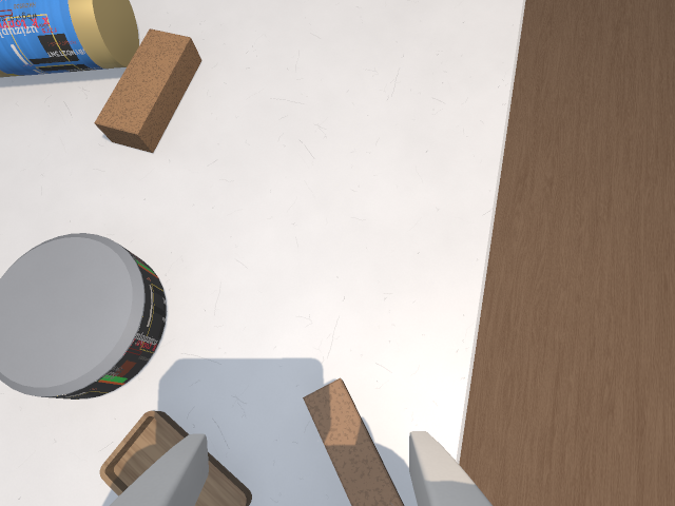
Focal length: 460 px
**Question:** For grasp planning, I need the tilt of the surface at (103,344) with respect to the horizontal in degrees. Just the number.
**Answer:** 0

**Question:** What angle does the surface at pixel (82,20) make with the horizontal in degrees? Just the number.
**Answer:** 45

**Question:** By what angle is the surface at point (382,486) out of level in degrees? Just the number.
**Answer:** 0

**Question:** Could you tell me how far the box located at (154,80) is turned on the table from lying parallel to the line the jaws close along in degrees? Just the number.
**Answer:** 71

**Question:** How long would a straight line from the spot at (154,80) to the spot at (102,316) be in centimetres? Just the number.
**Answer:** 15.6

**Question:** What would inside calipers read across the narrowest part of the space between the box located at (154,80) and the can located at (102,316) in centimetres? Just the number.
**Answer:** 7.0

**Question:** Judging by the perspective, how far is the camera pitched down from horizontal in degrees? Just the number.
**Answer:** 69

